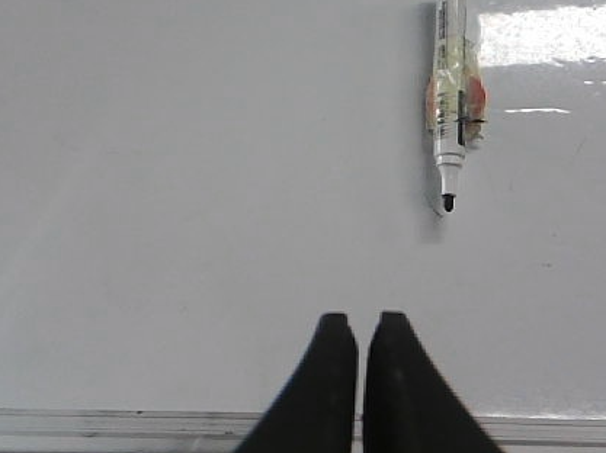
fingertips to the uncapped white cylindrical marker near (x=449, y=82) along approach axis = 237 mm
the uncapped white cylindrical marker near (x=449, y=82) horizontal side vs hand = right
